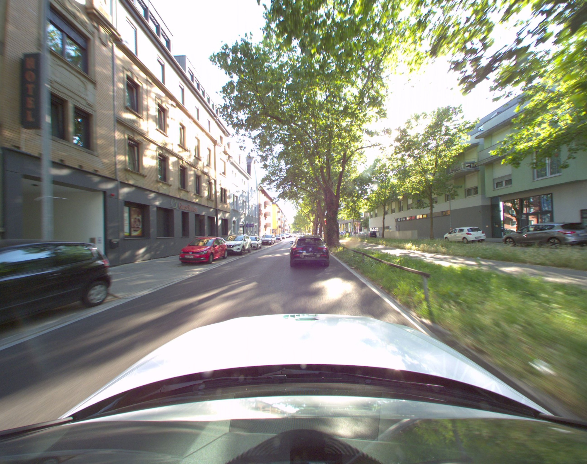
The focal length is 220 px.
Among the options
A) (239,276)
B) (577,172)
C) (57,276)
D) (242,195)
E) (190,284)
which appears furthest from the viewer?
(242,195)

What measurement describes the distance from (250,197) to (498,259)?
3556 cm

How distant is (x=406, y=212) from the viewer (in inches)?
1707

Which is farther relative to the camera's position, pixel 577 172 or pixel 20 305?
pixel 577 172

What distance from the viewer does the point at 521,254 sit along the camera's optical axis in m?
8.33

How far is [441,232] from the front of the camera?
3275cm

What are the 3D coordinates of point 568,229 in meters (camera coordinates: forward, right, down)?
(12.34, 15.23, -0.08)

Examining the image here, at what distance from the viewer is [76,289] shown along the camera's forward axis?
15.4 ft

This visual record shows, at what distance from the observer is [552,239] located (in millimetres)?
12876

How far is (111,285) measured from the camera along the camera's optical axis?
5.57m

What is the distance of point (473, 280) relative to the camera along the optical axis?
18.3ft

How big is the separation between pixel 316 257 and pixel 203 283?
168 inches

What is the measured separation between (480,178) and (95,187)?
34192mm

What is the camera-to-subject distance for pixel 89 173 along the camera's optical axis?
31.4ft

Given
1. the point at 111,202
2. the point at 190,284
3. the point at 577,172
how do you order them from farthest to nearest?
the point at 577,172
the point at 111,202
the point at 190,284

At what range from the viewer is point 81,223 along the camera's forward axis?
10426 mm

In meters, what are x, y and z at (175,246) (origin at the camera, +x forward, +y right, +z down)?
(15.97, -8.89, 1.11)

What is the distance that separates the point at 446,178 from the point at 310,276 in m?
25.2

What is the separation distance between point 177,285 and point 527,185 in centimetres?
2742

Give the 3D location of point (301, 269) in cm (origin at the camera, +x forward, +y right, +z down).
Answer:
(934, 17, 161)

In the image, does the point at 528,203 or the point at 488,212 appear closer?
the point at 528,203

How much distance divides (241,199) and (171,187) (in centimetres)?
1798

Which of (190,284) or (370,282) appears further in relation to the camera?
(190,284)
